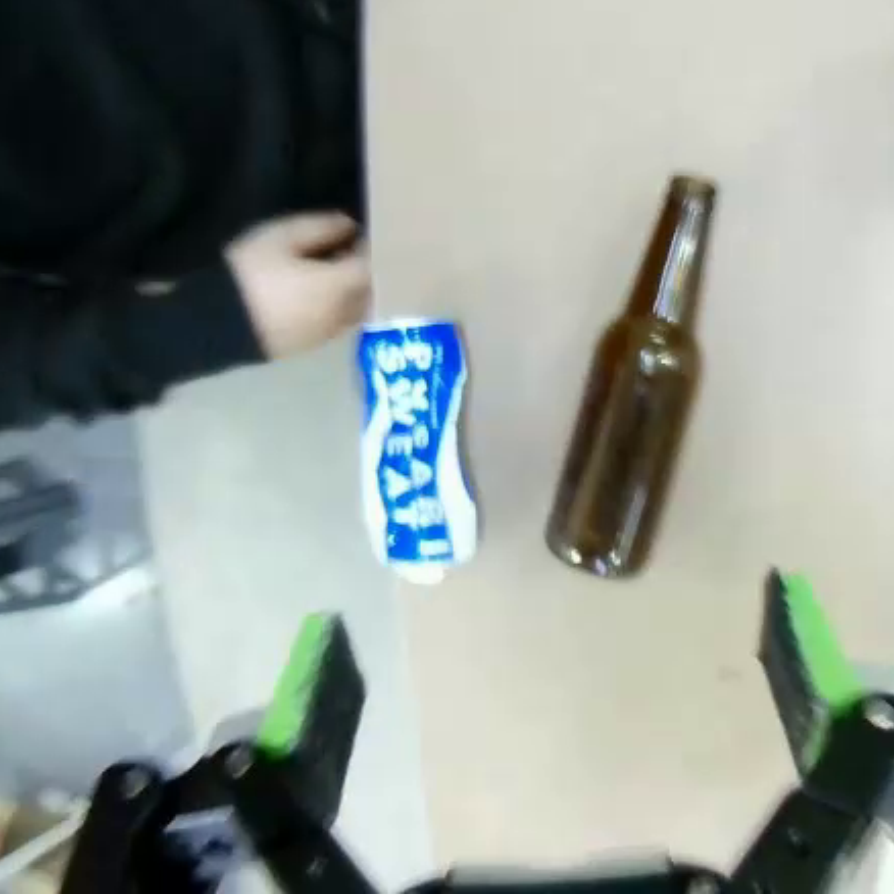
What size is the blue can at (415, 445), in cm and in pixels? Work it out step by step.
Real size ≈ 13.5 cm
Endpoints: (406, 319), (425, 581)
Size in the image = √((425 - 406)² + (581 - 319)²) = 263 px
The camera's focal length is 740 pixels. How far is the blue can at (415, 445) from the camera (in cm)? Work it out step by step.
Depth = focal length × real size / size in the image = 740 × 13.5 / 263 = 38.0 cm
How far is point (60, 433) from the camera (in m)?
1.65
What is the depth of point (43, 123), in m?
0.30
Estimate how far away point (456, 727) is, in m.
0.42
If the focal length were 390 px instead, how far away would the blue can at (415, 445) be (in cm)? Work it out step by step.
Depth = focal length × real size / size in the image = 390 × 13.5 / 263 = 20.0 cm
